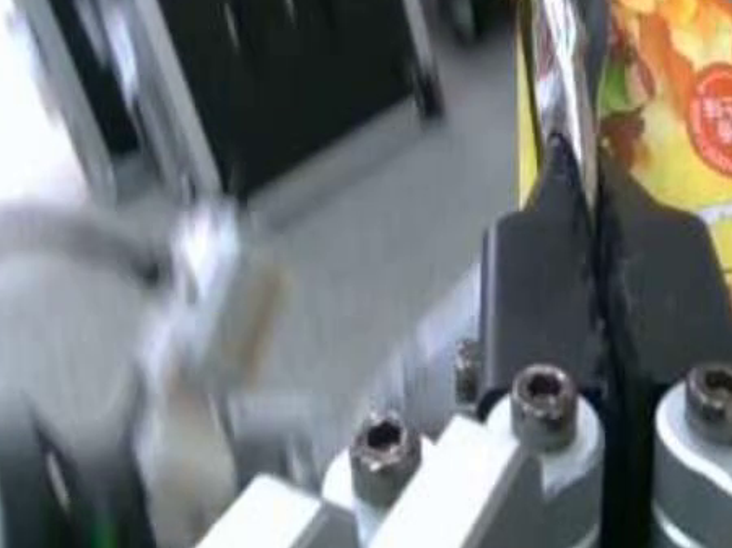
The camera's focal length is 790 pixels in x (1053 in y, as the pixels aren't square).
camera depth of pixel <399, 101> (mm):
1444
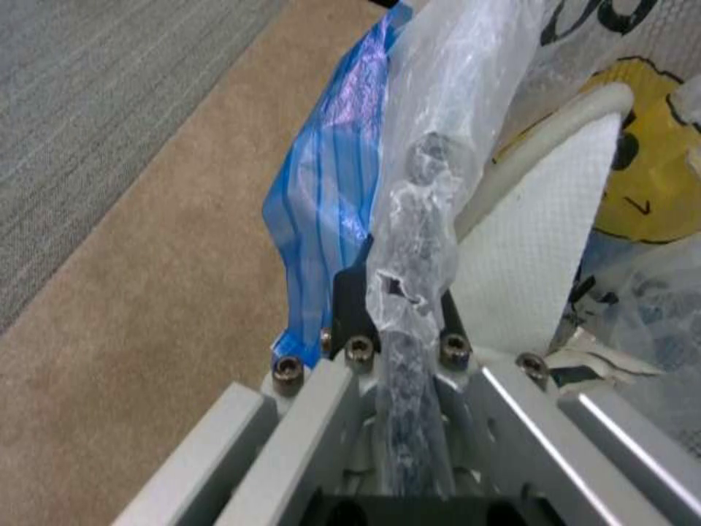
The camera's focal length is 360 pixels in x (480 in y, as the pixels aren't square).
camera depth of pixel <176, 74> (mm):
696
